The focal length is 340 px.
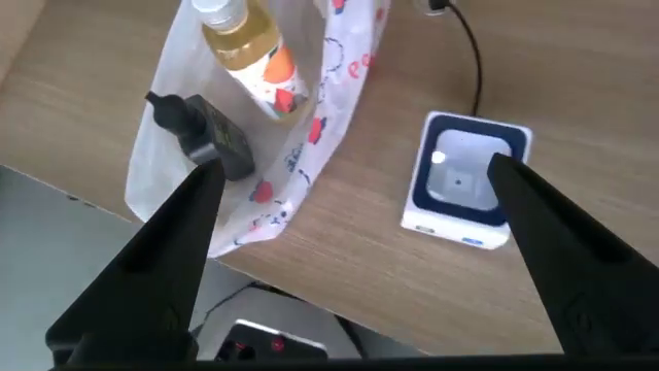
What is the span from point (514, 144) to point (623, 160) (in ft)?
0.452

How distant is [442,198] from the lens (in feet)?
0.987

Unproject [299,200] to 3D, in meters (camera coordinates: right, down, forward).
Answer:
(-0.029, 0.016, 0.319)

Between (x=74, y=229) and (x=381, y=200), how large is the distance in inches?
54.33

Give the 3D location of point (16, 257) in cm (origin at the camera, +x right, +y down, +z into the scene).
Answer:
(-118.7, 27.8, 126.0)

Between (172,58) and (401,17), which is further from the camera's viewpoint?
(401,17)

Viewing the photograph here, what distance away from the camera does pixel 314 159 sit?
0.320m

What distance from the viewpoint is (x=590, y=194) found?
0.330 metres

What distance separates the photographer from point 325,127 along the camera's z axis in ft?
1.071

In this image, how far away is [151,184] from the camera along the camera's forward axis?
0.321 metres

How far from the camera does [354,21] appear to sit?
1.029ft

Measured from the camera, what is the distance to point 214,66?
359mm

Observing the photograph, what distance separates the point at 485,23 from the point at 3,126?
0.703 metres

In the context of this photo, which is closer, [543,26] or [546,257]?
[546,257]

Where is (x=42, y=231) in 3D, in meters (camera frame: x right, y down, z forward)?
(-1.104, 0.183, 1.277)

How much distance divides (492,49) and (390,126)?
0.146 m

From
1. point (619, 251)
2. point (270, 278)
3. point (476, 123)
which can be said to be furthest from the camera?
point (270, 278)

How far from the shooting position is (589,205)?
328 mm

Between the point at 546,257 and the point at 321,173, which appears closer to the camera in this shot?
the point at 546,257

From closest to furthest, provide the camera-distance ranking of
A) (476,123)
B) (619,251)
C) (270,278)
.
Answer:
1. (619,251)
2. (476,123)
3. (270,278)

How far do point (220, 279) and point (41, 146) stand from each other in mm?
735

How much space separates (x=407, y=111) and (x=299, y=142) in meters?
0.130

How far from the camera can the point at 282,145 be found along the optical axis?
1.332 feet
